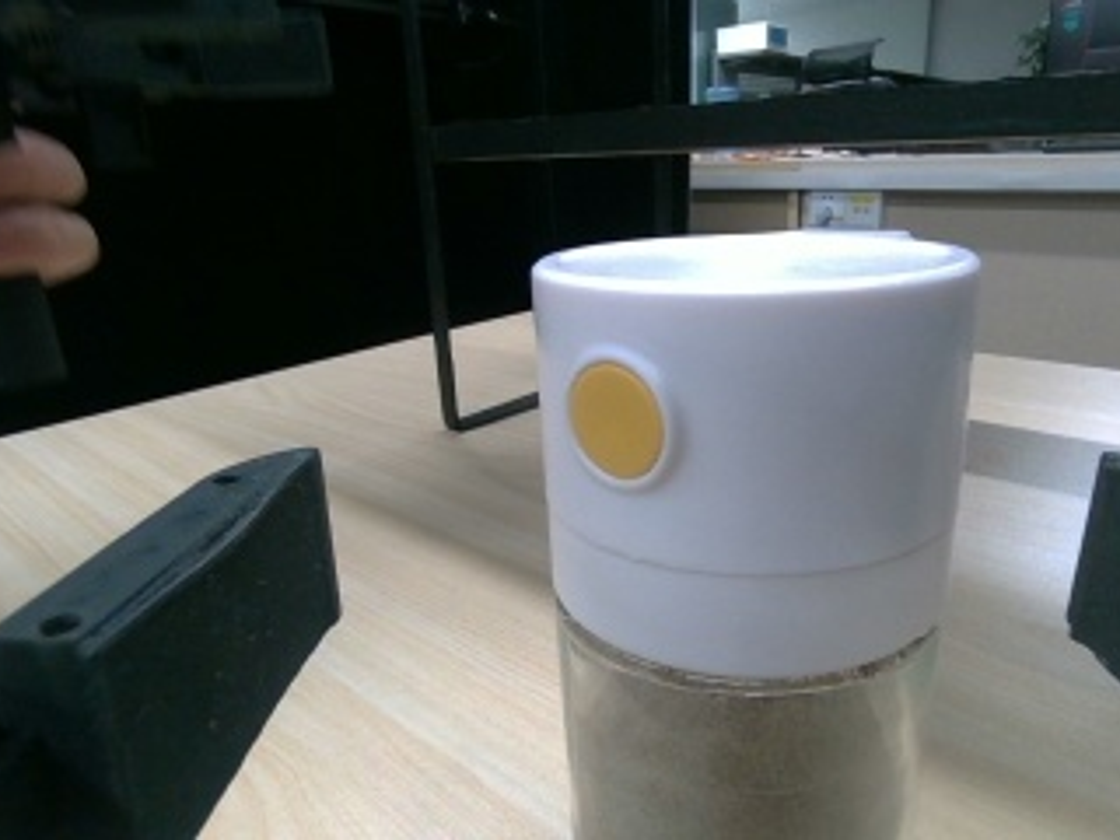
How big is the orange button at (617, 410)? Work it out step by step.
Physical size ~ 1.4 cm
Opposite edges: (617, 365), (617, 477)
Apparent size = 477 - 365 = 112 px
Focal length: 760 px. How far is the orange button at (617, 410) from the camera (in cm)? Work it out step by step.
Distance from the camera = focal length * physical size / apparent size = 760 * 1.4 / 112 = 9.5 cm
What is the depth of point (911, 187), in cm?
160.7
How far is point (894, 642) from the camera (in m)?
0.096
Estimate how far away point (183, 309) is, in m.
1.192
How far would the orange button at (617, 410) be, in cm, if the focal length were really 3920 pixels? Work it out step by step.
Distance from the camera = focal length * physical size / apparent size = 3920 * 1.4 / 112 = 49.0 cm
